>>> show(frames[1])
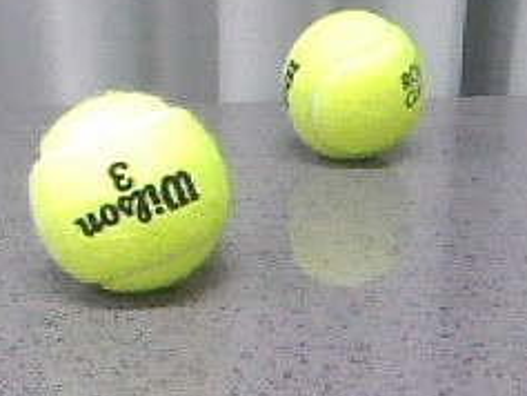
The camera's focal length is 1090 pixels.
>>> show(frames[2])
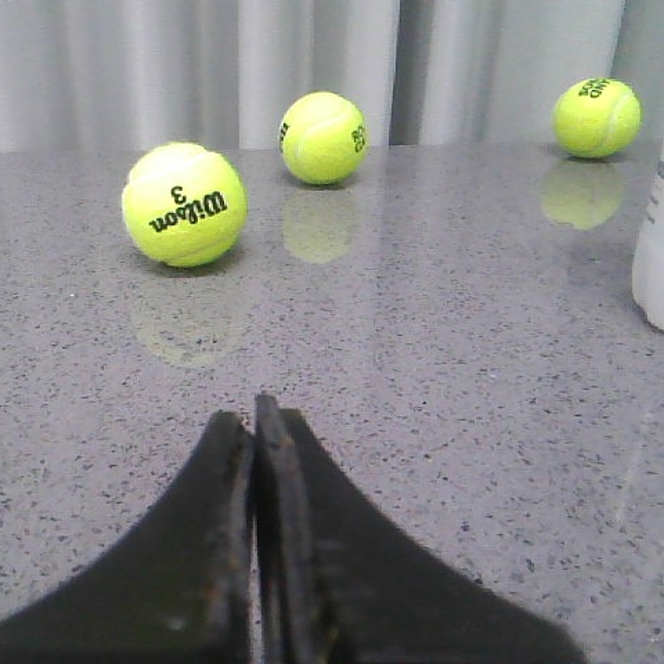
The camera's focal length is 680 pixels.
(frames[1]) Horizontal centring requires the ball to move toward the right.
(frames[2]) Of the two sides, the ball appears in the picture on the left.
